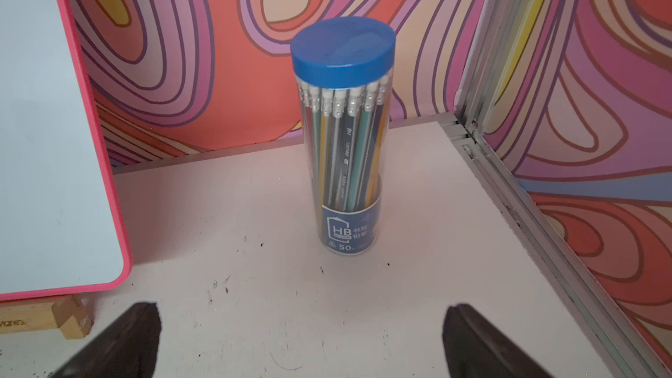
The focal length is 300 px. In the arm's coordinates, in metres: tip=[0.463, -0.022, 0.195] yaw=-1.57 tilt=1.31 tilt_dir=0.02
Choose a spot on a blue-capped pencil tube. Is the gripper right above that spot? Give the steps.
Blue-capped pencil tube: pixel (344, 143)
Going straight down, the gripper lands: below the picture
Error right in the picture ~ 0.022 m
Error up in the picture ~ 0.131 m
Picture right, in the arm's axes = (cos(yaw), sin(yaw)) = (cos(-1.57), sin(-1.57)) = (0.001, -1.000)
Picture up, in the arm's axes = (-sin(yaw), cos(yaw)) = (1.000, 0.001)
Move = error right * picture right + error up * picture up = 0.022 * (0.001, -1.000) + 0.131 * (1.000, 0.001) = (0.131, -0.022) m
Target = tip + move = (0.463, -0.022) + (0.131, -0.022) = (0.594, -0.044) m
Distance to move = sqrt(0.131**2 + (-0.022)**2) = 0.133 m
Lined up (within 0.02 m)? 0.133 >= 0.02, so no
